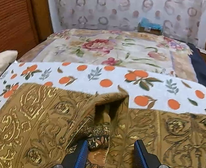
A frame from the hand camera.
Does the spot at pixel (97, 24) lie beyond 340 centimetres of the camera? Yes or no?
No

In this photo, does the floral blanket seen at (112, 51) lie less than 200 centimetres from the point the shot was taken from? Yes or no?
Yes

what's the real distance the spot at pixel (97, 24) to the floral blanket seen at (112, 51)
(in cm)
Approx. 121.2 centimetres

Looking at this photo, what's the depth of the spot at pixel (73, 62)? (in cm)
Approx. 77.3 centimetres

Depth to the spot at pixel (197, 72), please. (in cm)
Approx. 68.9 centimetres

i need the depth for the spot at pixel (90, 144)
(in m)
Approx. 0.105 metres

